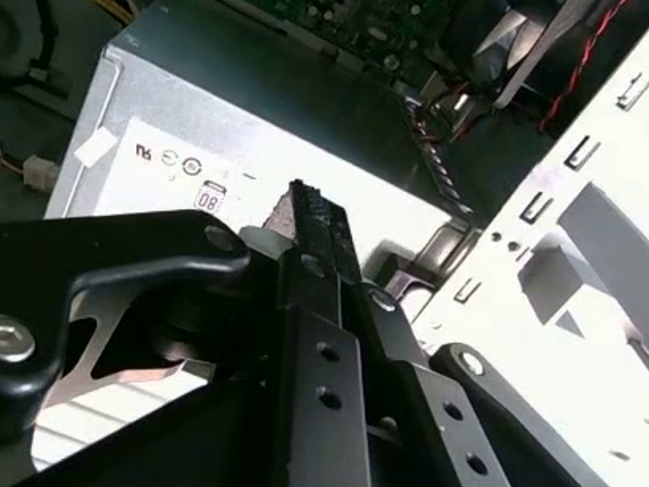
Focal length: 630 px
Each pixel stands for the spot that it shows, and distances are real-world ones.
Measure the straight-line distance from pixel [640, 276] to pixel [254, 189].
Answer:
Roughly 0.210 meters
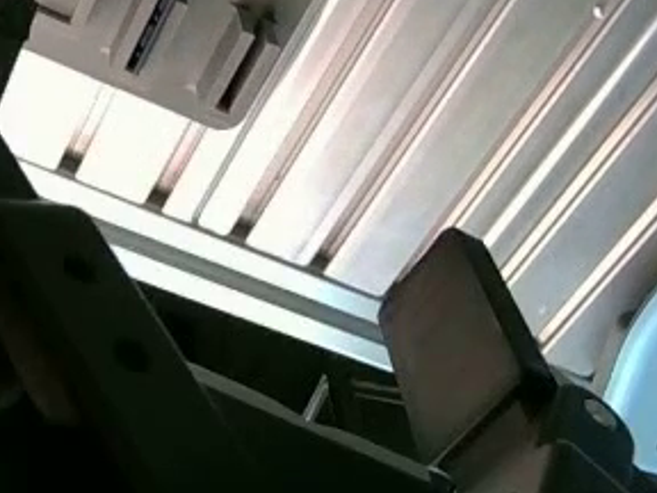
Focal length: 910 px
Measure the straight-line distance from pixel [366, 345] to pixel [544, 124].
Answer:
Roughly 0.130 meters
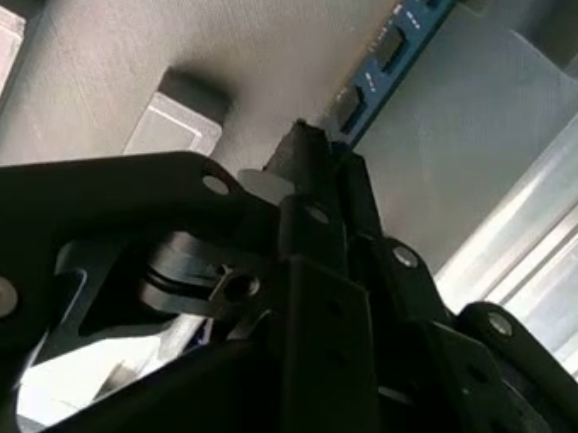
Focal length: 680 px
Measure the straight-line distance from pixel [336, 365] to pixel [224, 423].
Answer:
Roughly 0.017 meters
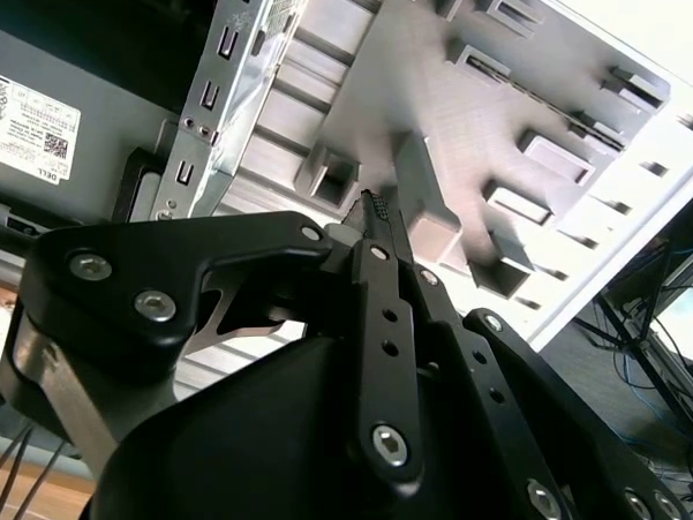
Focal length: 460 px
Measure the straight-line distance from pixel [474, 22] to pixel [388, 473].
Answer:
Roughly 0.324 meters
